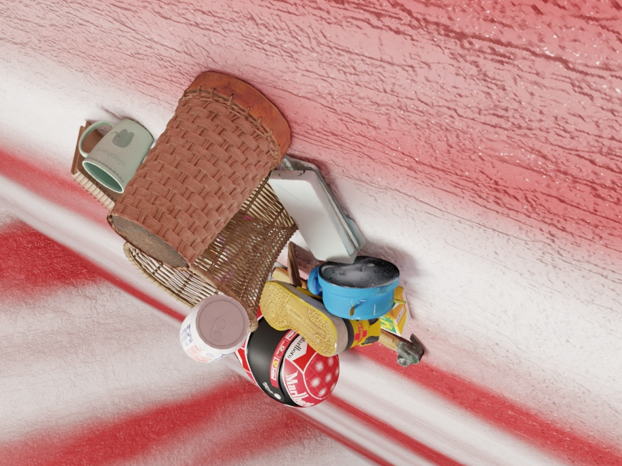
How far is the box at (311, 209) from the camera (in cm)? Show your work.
Endpoints: (282, 159), (352, 262)
Real size ≈ 17.5 cm
Size in pixels = √((352 − 282)² + (262 − 159)²) = 125 px
Focal length ≈ 620 px
Depth = focal length × real size ÷ size in pixels = 620 × 17.5 ÷ 125 = 86.8 cm
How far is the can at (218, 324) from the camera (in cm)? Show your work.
Endpoints: (179, 328), (249, 328)
Real size ≈ 9.2 cm
Size in pixels = 249 − 179 = 70 px
Depth = focal length × real size ÷ size in pixels = 620 × 9.2 ÷ 70 = 81.5 cm
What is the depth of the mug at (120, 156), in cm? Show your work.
Endpoints: (135, 120), (95, 180)
Real size ≈ 12.0 cm
Size in pixels = √((135 − 95)² + (180 − 120)²) = 72 px
Depth = focal length × real size ÷ size in pixels = 620 × 12.0 ÷ 72 = 103.3 cm
